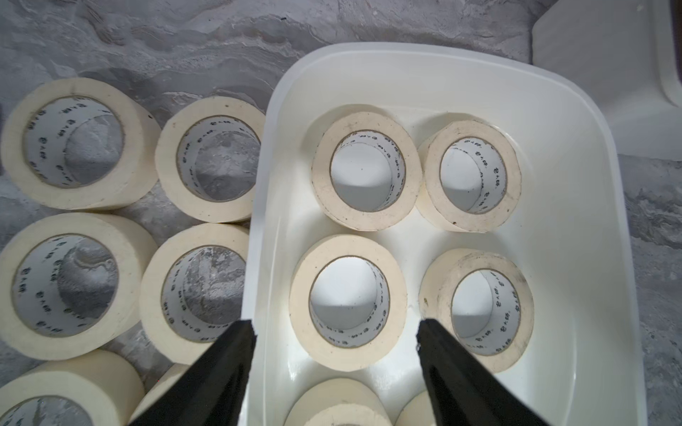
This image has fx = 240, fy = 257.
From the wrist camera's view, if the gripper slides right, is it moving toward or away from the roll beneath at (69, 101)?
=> away from
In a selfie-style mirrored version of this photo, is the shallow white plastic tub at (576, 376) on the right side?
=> no
